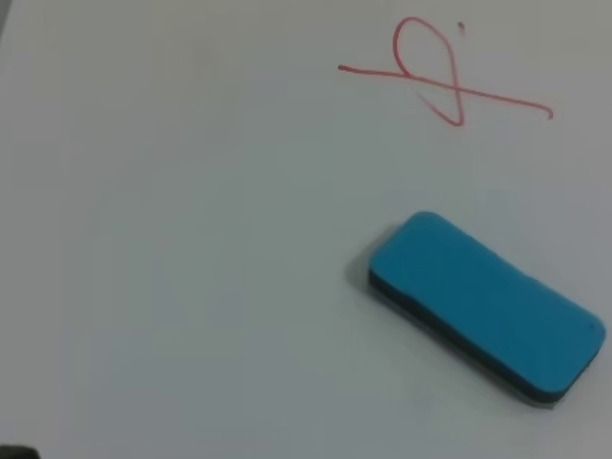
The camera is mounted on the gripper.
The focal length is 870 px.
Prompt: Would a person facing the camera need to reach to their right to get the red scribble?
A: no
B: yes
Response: A

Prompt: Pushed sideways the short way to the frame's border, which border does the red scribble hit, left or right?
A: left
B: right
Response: B

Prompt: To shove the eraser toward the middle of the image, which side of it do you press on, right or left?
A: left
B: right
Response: B

